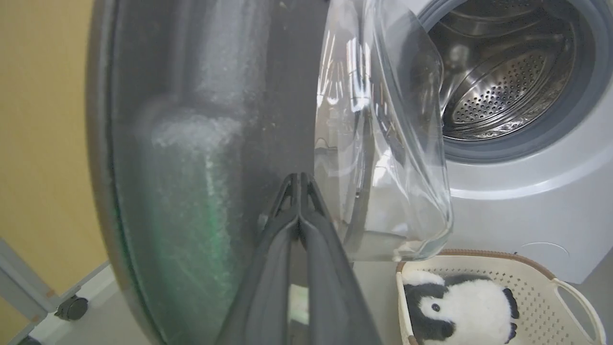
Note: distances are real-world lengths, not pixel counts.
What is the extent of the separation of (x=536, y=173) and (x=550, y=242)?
0.17 meters

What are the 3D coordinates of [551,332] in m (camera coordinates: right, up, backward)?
(0.453, -0.303, -0.383)

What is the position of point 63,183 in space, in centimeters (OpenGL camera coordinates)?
(-59.4, -4.3, -55.6)

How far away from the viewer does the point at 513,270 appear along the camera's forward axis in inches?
18.04

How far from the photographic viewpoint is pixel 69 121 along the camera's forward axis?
1.753ft

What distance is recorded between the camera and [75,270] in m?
0.60

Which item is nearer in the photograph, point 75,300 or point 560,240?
point 560,240

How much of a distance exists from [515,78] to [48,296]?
1.40 m

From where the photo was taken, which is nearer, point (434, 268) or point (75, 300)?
point (434, 268)

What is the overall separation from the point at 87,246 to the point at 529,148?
42.38 inches

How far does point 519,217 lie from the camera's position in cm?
47.4

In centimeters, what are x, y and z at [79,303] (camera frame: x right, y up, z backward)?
(-61.7, -37.9, -60.8)

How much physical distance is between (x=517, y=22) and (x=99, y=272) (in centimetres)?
136.8

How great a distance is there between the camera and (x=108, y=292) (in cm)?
67.0

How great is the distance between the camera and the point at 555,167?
418mm

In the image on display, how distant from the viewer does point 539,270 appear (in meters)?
0.42

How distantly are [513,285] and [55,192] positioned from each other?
1062 mm

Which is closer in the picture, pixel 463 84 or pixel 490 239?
pixel 490 239

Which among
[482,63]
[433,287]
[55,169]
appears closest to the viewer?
[433,287]

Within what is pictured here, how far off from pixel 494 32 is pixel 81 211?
123.4 cm

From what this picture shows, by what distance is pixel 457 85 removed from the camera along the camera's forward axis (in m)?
0.73

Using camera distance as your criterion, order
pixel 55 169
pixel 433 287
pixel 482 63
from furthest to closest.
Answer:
pixel 482 63, pixel 55 169, pixel 433 287

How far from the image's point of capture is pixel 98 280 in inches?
26.10
